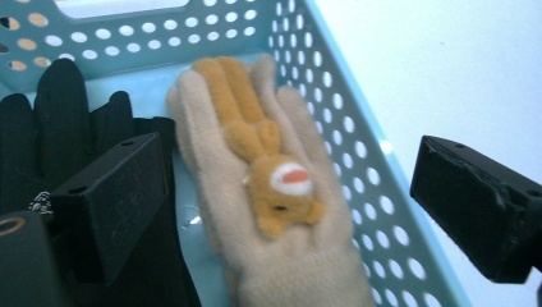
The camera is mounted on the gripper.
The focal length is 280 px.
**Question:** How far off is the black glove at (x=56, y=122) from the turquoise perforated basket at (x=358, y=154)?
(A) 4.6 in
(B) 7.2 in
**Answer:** B

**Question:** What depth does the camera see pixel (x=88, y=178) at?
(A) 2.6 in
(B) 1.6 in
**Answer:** A

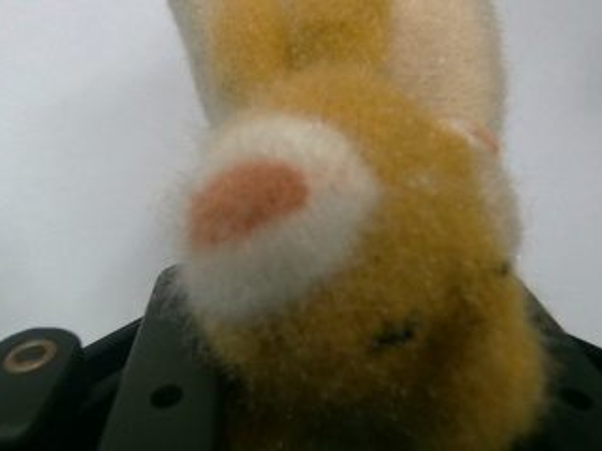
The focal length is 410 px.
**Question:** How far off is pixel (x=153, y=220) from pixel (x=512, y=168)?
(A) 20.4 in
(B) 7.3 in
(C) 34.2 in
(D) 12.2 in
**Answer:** B

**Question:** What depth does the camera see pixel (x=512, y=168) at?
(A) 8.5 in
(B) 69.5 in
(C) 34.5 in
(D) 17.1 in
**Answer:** A

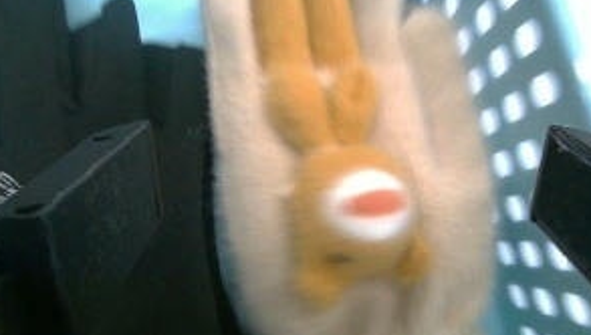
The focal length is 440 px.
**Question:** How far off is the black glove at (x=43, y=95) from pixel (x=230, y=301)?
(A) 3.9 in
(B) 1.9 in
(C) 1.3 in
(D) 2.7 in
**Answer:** A

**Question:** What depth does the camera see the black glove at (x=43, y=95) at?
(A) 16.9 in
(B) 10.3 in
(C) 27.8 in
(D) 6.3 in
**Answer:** D

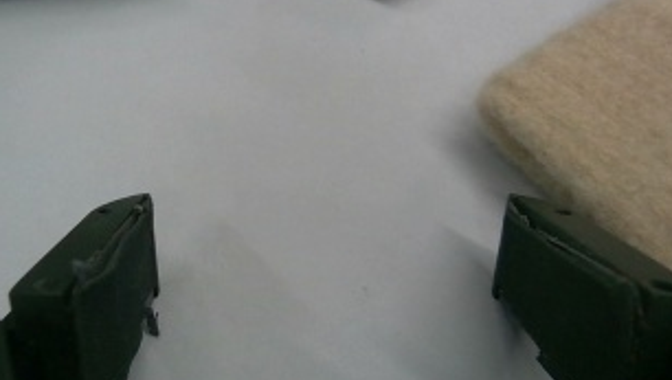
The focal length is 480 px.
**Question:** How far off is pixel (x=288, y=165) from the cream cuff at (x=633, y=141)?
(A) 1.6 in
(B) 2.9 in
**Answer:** B

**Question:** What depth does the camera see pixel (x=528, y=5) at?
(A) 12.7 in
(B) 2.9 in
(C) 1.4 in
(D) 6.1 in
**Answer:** D

